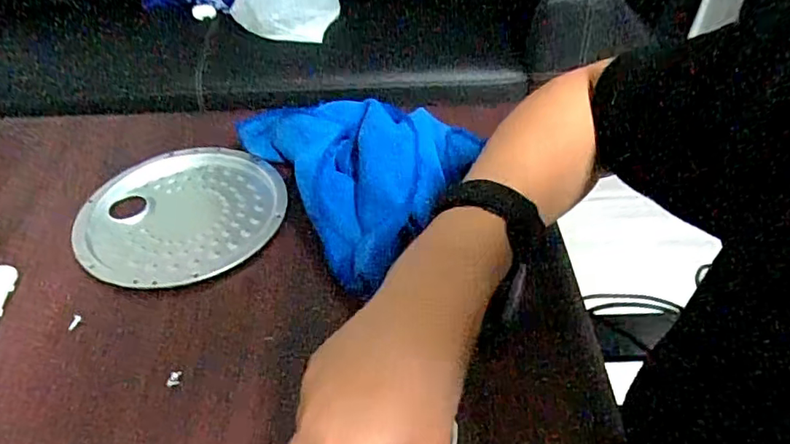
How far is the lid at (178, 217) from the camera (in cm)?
52.9
